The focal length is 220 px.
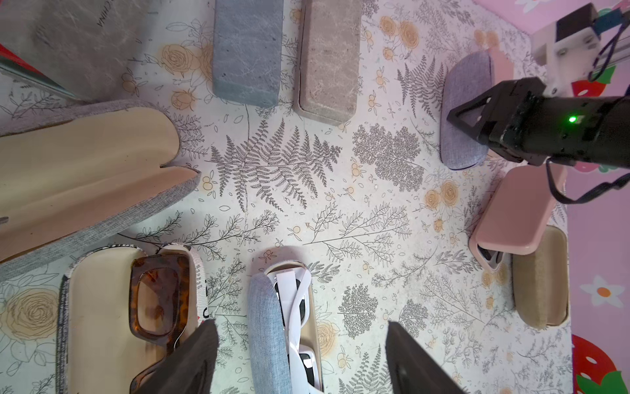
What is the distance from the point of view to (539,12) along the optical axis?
16.60 inches

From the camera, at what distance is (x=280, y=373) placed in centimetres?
20.7

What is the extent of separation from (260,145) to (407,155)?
0.215 meters

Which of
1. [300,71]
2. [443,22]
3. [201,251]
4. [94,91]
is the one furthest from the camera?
[443,22]

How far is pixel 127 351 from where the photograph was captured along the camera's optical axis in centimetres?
18.7

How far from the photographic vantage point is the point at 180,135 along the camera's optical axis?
0.222m

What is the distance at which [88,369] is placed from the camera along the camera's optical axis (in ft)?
0.521

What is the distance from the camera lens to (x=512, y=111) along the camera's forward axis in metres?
0.241

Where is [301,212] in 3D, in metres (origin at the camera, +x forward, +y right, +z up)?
(0.264, -0.007, -0.010)

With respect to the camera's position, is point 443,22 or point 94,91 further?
point 443,22

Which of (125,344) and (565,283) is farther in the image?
(565,283)

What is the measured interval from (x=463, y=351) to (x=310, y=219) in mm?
327

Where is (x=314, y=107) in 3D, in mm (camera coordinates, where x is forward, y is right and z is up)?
(245, 7, 101)

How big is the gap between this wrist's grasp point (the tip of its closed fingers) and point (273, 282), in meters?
0.139

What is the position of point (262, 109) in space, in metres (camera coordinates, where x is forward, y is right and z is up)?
(0.253, -0.052, 0.102)

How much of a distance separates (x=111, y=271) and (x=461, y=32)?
0.579 meters

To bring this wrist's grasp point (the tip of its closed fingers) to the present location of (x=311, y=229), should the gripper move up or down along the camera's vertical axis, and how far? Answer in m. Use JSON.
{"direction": "up", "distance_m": 0.021}

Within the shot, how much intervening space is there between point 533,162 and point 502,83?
9.4cm

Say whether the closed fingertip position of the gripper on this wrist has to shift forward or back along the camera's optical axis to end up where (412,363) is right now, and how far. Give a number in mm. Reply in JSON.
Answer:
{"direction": "back", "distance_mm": 20}

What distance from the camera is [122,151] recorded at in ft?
0.623

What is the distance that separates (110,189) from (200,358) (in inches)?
7.37

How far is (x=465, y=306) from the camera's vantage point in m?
0.356

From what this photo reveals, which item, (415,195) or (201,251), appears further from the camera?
(415,195)

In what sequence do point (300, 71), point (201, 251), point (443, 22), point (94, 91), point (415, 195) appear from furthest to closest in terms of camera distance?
point (443, 22) > point (415, 195) > point (300, 71) > point (201, 251) > point (94, 91)

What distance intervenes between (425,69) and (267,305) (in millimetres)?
391

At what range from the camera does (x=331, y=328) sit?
0.273 meters

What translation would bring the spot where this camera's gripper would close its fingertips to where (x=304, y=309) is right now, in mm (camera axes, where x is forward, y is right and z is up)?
(144, -3, -57)
